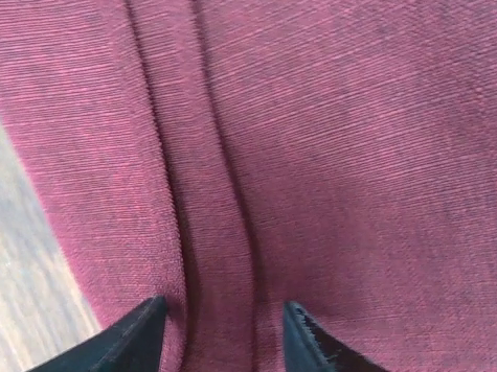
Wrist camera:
1. What's the distance from the claw tips to the dark red soft cloth napkin at column 351, row 152 (mm)? Leave out the unit.
70
